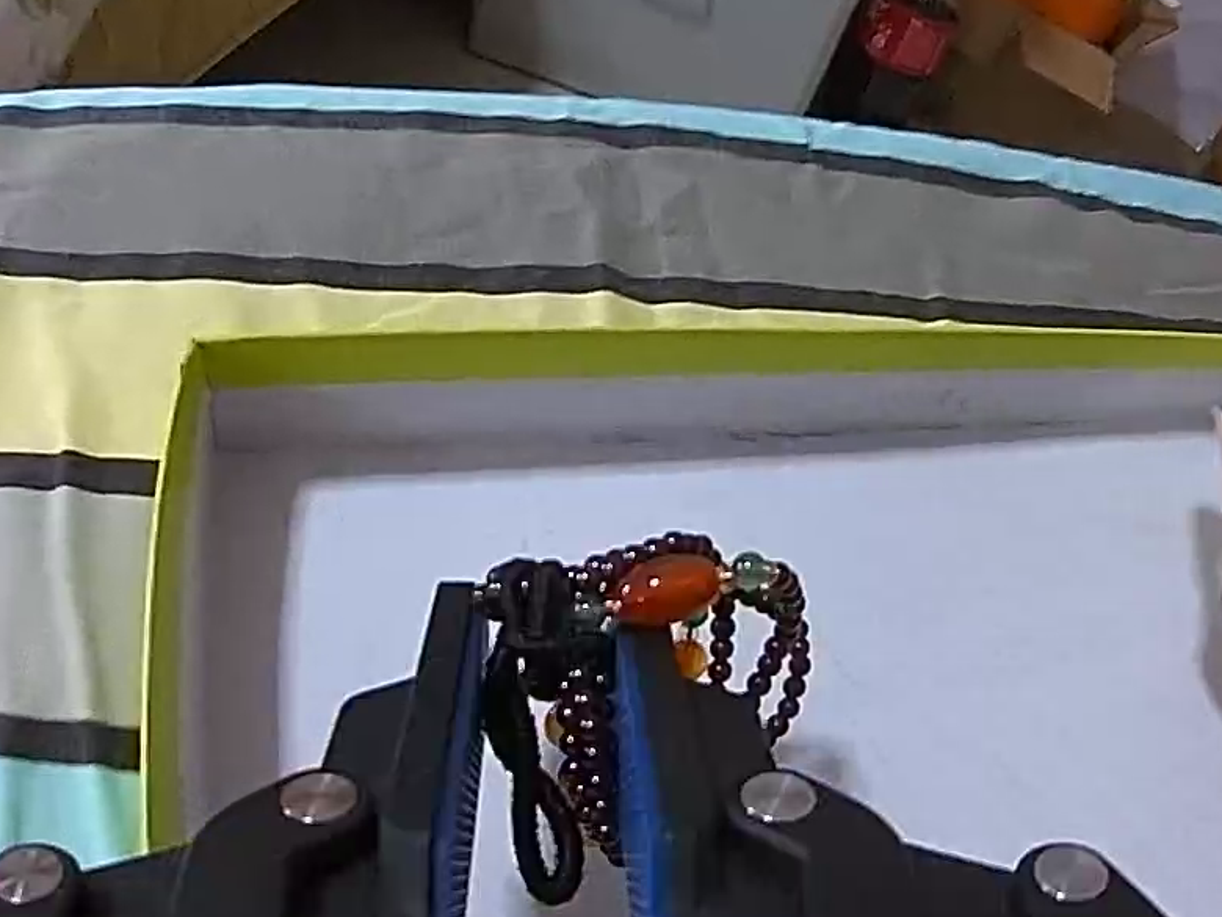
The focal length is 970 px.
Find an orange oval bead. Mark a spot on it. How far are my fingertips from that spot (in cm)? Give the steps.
Where the fingertips would meet: pixel (540, 614), depth ≈ 13.1 cm
Orange oval bead: pixel (665, 588), depth ≈ 10.8 cm
Forward = object depth - fingertip depth = 10.8 - 13.1 = -2.3 cm
Right of the fingertips ≈ 1.4 cm
Down from the fingertips ≈ -0.9 cm
Total distance = sqrt(forward^2 + right^2 + down^2) = sqrt((-2.3)^2 + 1.4^2 + (-0.9)^2) = 2.8 cm
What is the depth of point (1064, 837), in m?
0.16
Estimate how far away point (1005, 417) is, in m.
0.21
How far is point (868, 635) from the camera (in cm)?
17.6
